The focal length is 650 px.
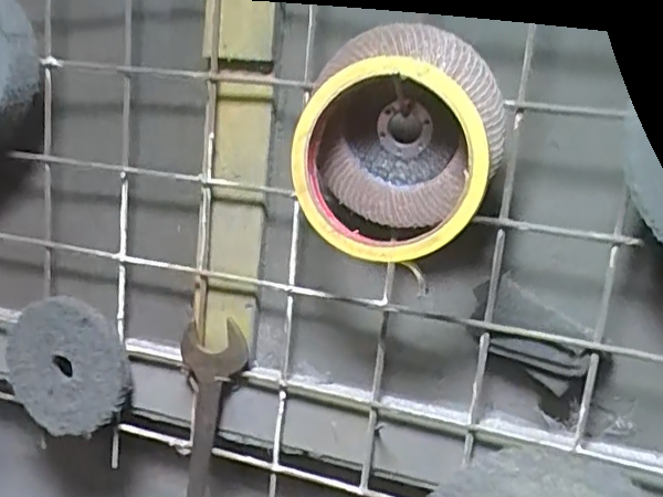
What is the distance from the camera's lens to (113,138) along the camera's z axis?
1.467 feet

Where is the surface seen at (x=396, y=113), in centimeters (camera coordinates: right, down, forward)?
(3.2, -6.6, 31.7)

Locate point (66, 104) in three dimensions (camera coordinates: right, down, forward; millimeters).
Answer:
(-166, -91, 408)

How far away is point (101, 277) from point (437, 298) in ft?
0.680

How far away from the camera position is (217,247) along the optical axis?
37.2 cm

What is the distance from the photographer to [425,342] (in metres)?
0.357

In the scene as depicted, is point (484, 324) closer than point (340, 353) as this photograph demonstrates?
Yes

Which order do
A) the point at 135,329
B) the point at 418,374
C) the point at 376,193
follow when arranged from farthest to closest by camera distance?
the point at 135,329, the point at 418,374, the point at 376,193

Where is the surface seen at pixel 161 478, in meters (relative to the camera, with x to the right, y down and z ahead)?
(-0.121, 0.165, 0.464)

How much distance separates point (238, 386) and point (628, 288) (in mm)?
219

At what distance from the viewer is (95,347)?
0.387m

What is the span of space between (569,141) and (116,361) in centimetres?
28.0

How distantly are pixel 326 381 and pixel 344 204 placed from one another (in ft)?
0.354

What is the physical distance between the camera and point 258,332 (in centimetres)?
38.1

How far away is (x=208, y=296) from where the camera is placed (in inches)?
14.81

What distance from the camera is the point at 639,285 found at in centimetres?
32.2

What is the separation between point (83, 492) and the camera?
48.6 cm

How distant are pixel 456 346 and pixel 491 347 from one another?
2.7cm

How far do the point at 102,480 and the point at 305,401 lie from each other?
8.09 inches

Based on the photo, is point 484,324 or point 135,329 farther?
point 135,329

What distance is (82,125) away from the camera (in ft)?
1.376

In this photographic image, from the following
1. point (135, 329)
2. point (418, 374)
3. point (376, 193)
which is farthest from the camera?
point (135, 329)

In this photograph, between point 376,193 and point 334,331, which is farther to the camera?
point 334,331
